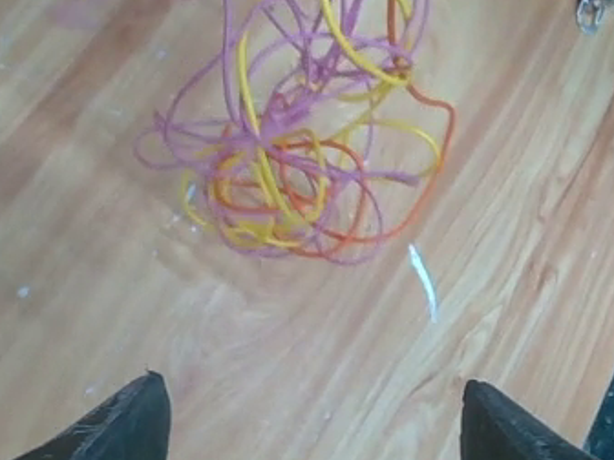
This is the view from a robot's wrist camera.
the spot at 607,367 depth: 14.6 inches
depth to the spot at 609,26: 16.6 inches
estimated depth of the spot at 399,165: 13.5 inches
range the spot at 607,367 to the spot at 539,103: 5.2 inches
